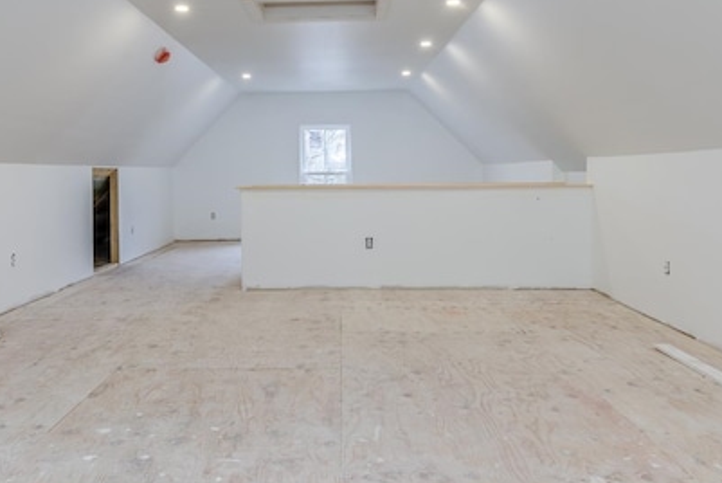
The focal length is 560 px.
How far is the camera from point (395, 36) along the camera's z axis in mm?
4816

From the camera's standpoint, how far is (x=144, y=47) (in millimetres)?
4252

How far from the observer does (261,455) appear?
198cm

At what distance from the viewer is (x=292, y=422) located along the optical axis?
2.24 metres

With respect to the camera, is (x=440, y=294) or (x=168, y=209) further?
(x=168, y=209)

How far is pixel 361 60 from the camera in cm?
577

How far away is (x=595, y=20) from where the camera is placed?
3.01 meters

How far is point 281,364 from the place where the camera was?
291 cm

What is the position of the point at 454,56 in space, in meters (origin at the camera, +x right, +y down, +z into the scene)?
(0.89, -1.79, 5.36)

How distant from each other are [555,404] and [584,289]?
8.62 feet

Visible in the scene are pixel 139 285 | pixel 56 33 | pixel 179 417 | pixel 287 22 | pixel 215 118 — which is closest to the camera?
pixel 179 417

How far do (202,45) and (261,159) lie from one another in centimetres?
328

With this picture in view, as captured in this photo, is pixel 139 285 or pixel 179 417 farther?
pixel 139 285

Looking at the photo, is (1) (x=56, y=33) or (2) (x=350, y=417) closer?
(2) (x=350, y=417)

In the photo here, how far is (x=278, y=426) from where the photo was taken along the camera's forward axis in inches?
86.9

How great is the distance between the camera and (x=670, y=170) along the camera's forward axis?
362 centimetres

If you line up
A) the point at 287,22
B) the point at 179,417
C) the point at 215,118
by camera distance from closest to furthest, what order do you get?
the point at 179,417
the point at 287,22
the point at 215,118

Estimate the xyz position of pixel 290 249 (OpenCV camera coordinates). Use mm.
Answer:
(-614, 59, 4819)

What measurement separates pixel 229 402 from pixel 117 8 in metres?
2.69

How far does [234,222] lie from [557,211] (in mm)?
4810

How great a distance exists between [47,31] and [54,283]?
2339 millimetres

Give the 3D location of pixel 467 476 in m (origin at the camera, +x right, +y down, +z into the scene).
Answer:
(0.33, 0.74, 1.89)

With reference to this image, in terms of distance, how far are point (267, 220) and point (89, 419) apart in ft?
8.87
